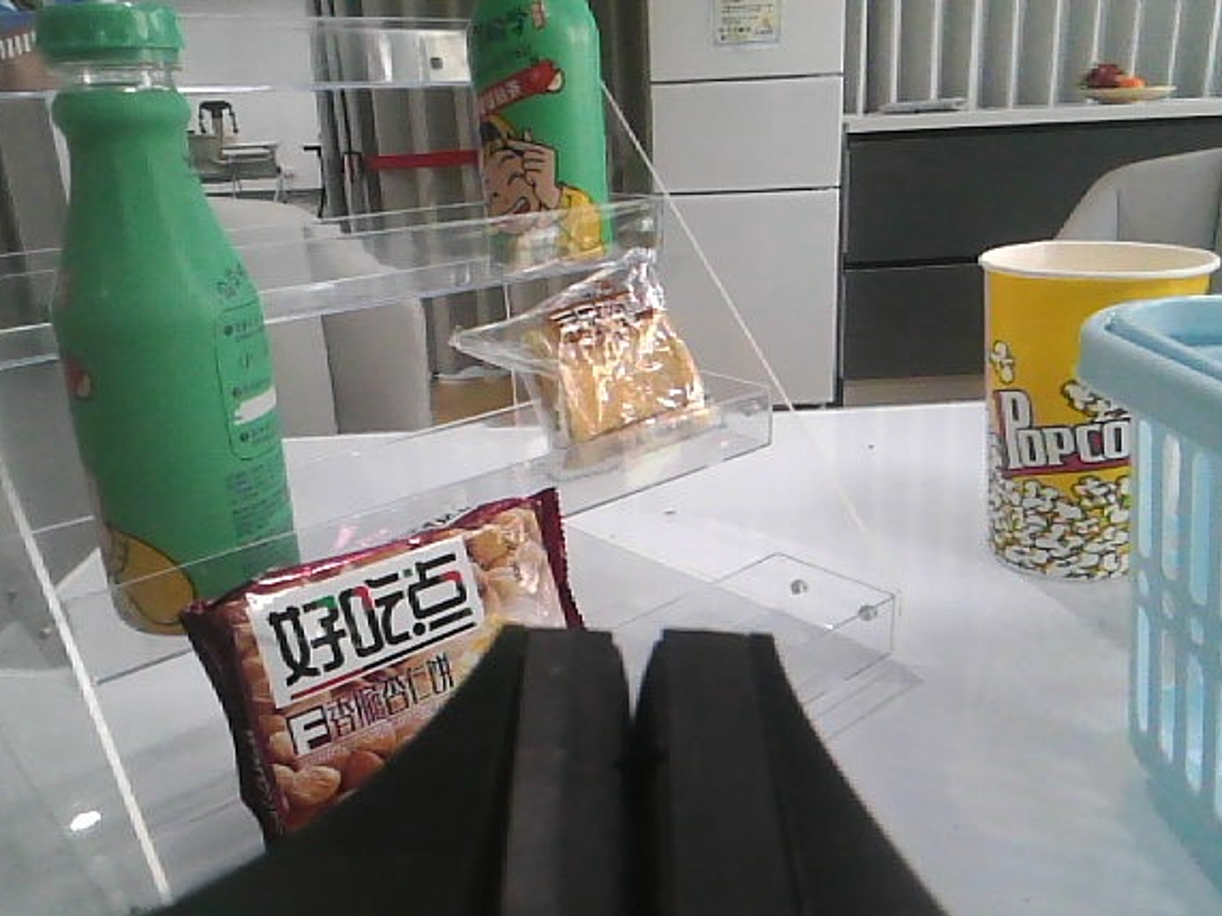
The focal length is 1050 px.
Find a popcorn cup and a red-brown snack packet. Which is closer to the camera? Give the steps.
Popcorn cup: at (1056, 437), depth ≈ 57.2 cm
Red-brown snack packet: at (332, 653), depth ≈ 34.8 cm
Compare the depths: 34.8 < 57.2
Closer to the camera: red-brown snack packet
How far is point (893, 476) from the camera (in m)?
0.773
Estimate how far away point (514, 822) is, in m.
0.080
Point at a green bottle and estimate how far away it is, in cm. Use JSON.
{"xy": [157, 319], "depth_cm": 33.5}
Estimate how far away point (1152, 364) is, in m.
0.330
